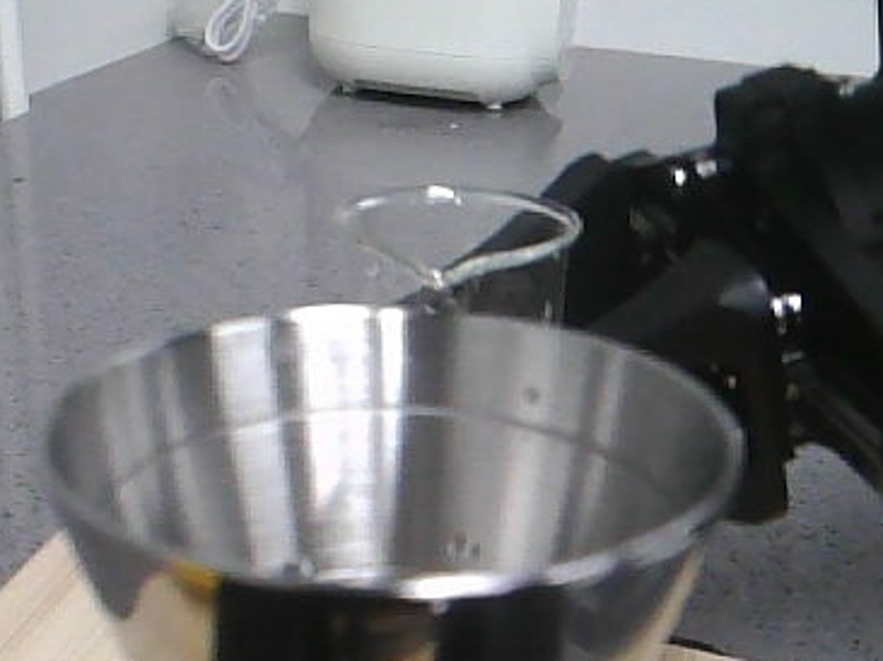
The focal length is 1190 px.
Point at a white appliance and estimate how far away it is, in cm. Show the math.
Location: (447, 18)
Endpoints: (310, 26), (570, 26)
Apparent span = 570 - 310 = 260 px
Real span ≈ 20.9 cm
Distance from the camera = focal length × real span / apparent span = 1190 × 20.9 / 260 = 95.7 cm
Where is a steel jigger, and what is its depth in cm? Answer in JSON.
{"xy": [389, 461], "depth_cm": 10.6}
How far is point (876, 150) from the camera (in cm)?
22.7
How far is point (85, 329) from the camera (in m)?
0.53
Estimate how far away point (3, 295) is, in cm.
55.7
